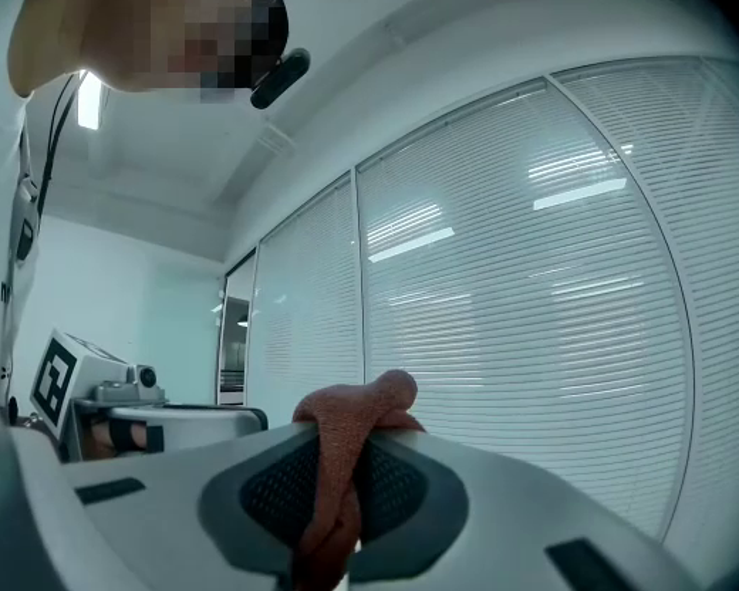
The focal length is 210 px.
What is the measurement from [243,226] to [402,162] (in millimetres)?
1793

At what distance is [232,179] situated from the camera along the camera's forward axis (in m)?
2.13

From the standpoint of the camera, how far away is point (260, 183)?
203.0 cm

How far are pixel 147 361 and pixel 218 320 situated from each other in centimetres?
86.9

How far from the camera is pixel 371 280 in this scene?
35.98 inches

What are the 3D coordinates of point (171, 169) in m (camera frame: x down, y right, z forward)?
(-1.547, -2.206, 1.699)

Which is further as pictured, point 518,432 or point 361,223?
point 361,223

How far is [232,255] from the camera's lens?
2.04m

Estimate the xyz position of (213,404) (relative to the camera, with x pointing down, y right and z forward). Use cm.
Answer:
(115.3, -165.2, 175.6)

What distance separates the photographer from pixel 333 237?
1.14 m

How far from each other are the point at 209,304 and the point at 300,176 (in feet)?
5.44

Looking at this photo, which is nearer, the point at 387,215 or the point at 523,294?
the point at 523,294

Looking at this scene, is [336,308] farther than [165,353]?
No

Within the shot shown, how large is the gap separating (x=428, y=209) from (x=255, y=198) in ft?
6.49

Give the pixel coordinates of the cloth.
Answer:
[340, 455]

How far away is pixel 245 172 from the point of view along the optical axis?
210.4cm

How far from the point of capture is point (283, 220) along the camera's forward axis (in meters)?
1.48

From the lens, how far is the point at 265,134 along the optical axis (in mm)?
1635
